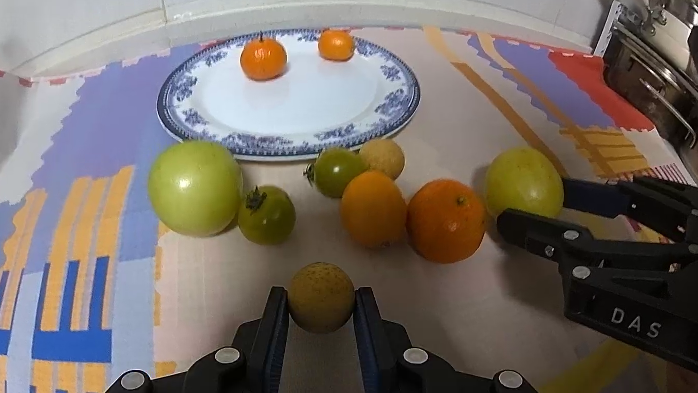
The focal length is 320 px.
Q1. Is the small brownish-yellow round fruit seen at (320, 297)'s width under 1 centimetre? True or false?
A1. false

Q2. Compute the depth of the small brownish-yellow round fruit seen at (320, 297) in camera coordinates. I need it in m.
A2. 0.108 metres

